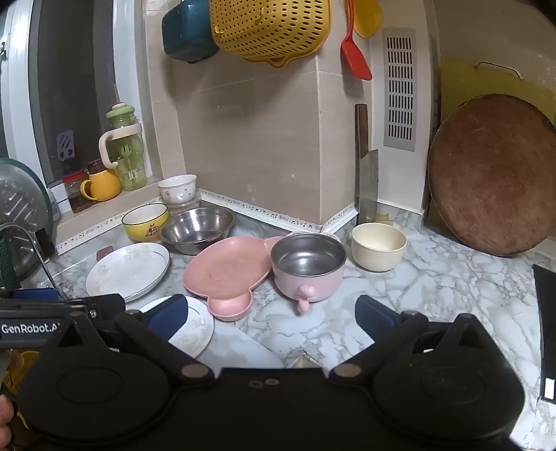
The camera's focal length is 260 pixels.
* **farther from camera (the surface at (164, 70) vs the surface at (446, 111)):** surface at (164, 70)
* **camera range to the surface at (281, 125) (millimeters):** 447
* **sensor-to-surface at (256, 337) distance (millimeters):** 363
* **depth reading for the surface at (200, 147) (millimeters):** 649
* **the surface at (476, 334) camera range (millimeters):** 66
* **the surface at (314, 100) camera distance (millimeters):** 381
